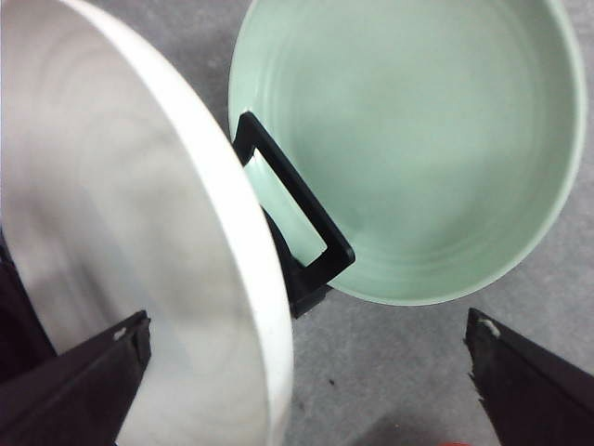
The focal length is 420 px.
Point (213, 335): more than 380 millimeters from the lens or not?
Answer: No.
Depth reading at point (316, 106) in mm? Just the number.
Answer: 268
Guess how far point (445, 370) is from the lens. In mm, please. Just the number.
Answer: 299
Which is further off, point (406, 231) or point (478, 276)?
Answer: point (406, 231)
